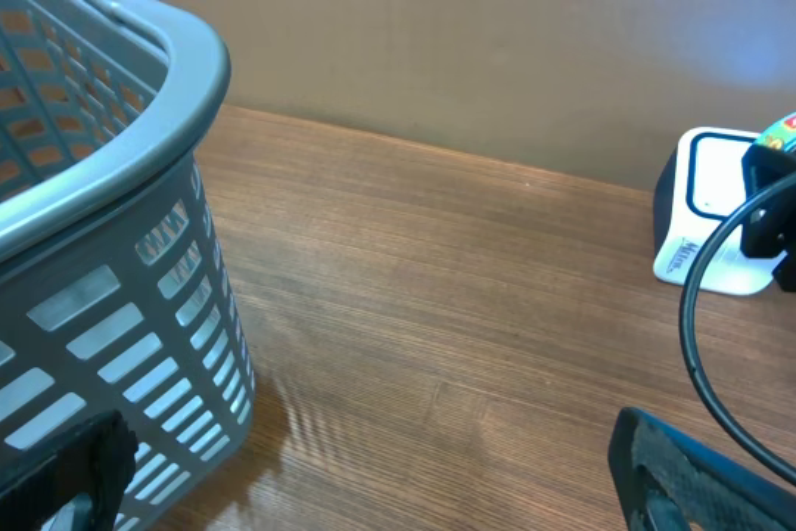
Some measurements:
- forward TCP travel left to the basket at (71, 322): 63 mm.
